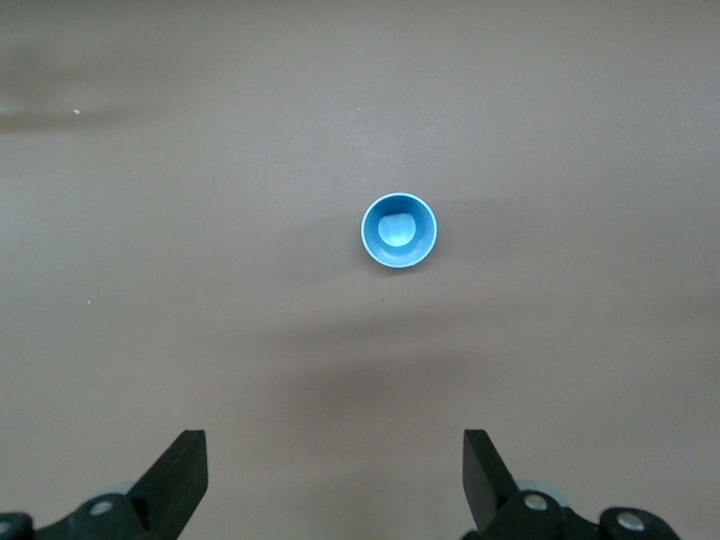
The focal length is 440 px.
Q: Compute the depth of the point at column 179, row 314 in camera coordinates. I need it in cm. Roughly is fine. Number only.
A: 59
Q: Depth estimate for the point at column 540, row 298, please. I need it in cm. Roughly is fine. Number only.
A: 57
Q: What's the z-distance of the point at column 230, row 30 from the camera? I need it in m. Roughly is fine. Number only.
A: 0.54
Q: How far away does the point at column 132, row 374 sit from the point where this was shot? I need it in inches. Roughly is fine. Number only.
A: 24
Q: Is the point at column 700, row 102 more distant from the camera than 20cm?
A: Yes
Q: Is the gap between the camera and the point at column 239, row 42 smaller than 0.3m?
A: No
